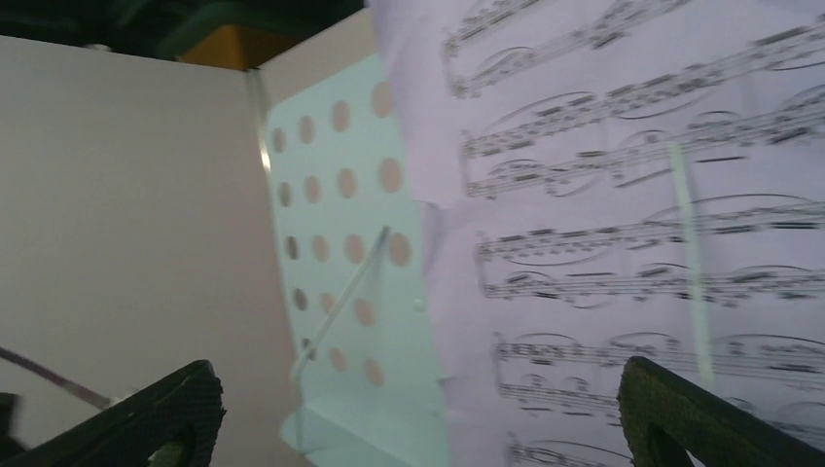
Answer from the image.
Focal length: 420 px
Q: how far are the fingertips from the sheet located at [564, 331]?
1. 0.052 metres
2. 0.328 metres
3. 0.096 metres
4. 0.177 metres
3
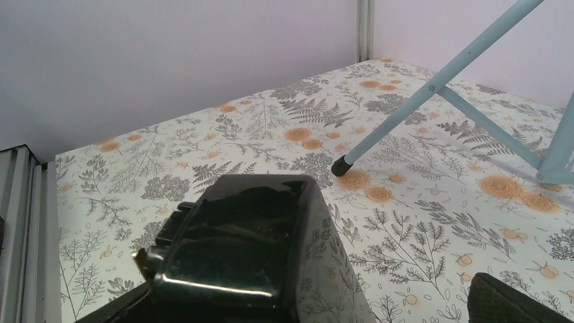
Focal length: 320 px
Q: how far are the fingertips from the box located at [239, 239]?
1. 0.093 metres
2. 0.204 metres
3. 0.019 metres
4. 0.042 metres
4
